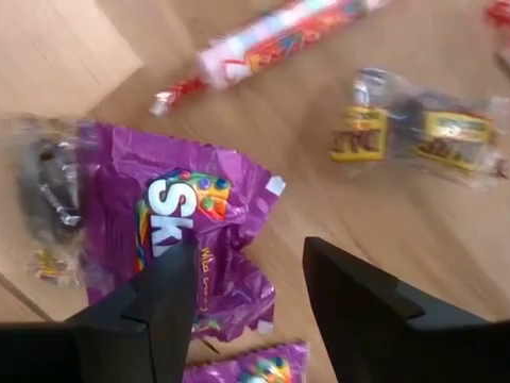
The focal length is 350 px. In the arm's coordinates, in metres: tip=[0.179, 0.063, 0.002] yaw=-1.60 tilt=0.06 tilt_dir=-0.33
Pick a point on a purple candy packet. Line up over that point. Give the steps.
Purple candy packet: at (172, 189)
Where the gripper would land: (255, 244)
Offset right in the image ~ -0.025 m
Offset up in the image ~ 0.020 m
Image right, in the arm's axes = (cos(yaw), sin(yaw)) = (cos(-1.60), sin(-1.60)) = (-0.029, -1.000)
Image up, in the arm's axes = (-sin(yaw), cos(yaw)) = (1.000, -0.029)
Move = offset right * image right + offset up * image up = -0.025 * (-0.029, -1.000) + 0.020 * (1.000, -0.029) = (0.021, 0.024) m
Goal = tip + move = (0.179, 0.063) + (0.021, 0.024) = (0.200, 0.087) m
Length of the move = sqrt(0.021**2 + 0.024**2) = 0.032 m
Lined up before moving (within 0.02 m)? 0.032 >= 0.02, so no
